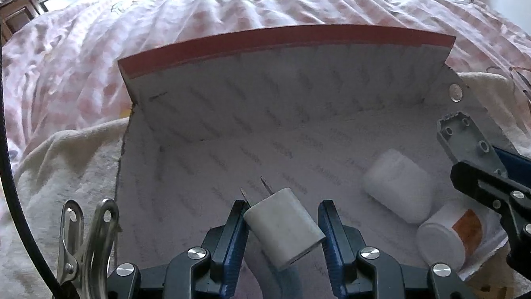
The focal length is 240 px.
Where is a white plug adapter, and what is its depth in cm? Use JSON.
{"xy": [283, 229], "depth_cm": 9.6}
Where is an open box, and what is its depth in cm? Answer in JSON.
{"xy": [285, 84], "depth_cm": 17.9}
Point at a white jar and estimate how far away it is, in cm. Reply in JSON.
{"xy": [398, 190], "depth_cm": 14.9}
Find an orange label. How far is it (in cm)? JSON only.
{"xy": [470, 230], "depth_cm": 10.8}
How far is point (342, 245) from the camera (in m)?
0.083
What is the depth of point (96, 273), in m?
0.051
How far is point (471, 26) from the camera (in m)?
0.419
